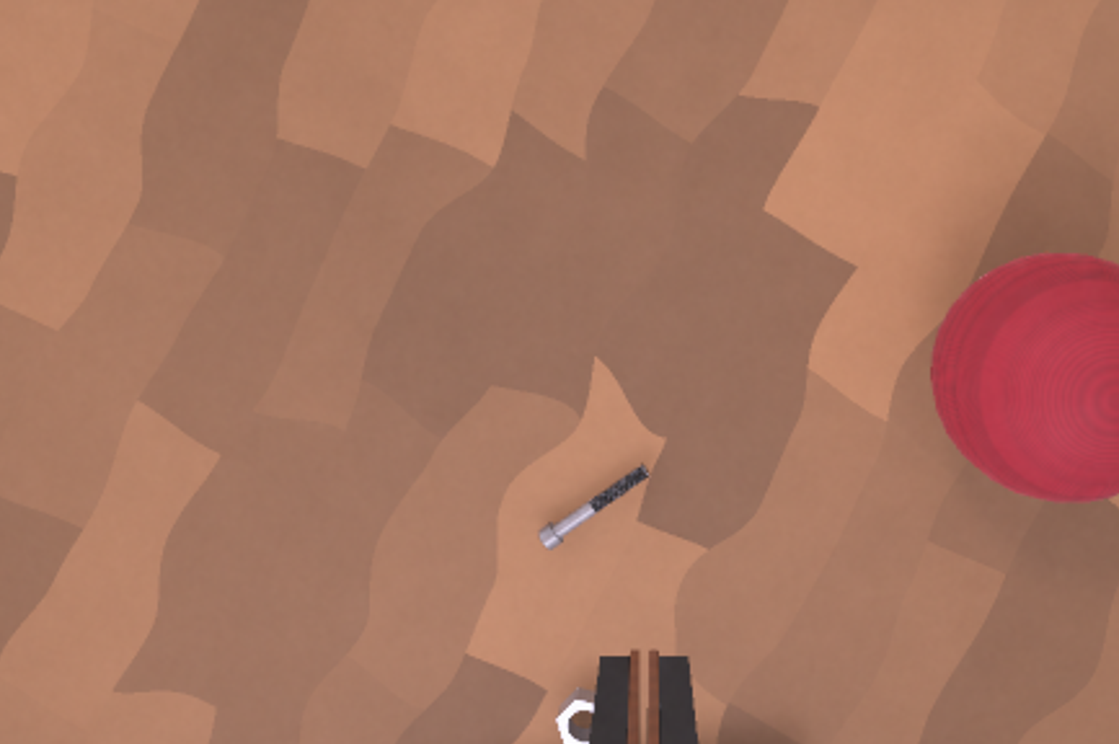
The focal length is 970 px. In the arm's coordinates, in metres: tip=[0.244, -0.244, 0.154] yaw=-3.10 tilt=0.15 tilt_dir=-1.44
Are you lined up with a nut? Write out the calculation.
Nut: at (567, 724)
Where the gripper would land: (652, 475)
Gap right in the image ≈ -0.016 m
Gap up in the image ≈ -0.048 m
Image right, in the arm's axes = (cos(yaw), sin(yaw)) = (cos(-3.10), sin(-3.10)) = (-0.999, -0.042)
Image up, in the arm's axes = (-sin(yaw), cos(yaw)) = (0.042, -0.999)
Move = gap right × image right + gap up × image up = -0.016 × (-0.999, -0.042) + (-0.048) × (0.042, -0.999) = (0.014, 0.049) m
Goal = tip + move = (0.244, -0.244) + (0.014, 0.049) = (0.258, -0.195) m
Distance to move = √(0.014² + 0.049²) = 0.051 m
Lined up (within 0.02 m)? 0.051 ≥ 0.02, so no
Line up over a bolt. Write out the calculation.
Bolt: at (587, 510)
Where the gripper would land: (652, 475)
Gap right in the image ≈ -0.012 m
Gap up in the image ≈ -0.006 m
Image right, in the arm's axes = (cos(yaw), sin(yaw)) = (cos(-3.10), sin(-3.10)) = (-0.999, -0.042)
Image up, in the arm's axes = (-sin(yaw), cos(yaw)) = (0.042, -0.999)
Move = gap right × image right + gap up × image up = -0.012 × (-0.999, -0.042) + (-0.006) × (0.042, -0.999) = (0.012, 0.006) m
Goal = tip + move = (0.244, -0.244) + (0.012, 0.006) = (0.256, -0.238) m
Distance to move = √(0.012² + 0.006²) = 0.013 m
Lined up before the move (within 0.02 m)? 0.013 < 0.02, so yes
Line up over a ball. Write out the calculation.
Ball: at (1066, 378)
Where the gripper would land: (652, 475)
Gap right in the image ≈ 0.063 m
Gap up in the image ≈ 0.027 m
Image right, in the arm's axes = (cos(yaw), sin(yaw)) = (cos(-3.10), sin(-3.10)) = (-0.999, -0.042)
Image up, in the arm's axes = (-sin(yaw), cos(yaw)) = (0.042, -0.999)
Move = gap right × image right + gap up × image up = 0.063 × (-0.999, -0.042) + 0.027 × (0.042, -0.999) = (-0.062, -0.030) m
Goal = tip + move = (0.244, -0.244) + (-0.062, -0.030) = (0.182, -0.274) m
Distance to move = √((-0.062)² + (-0.030)²) = 0.069 m
Lined up before the move (within 0.02 m)? 0.069 ≥ 0.02, so no
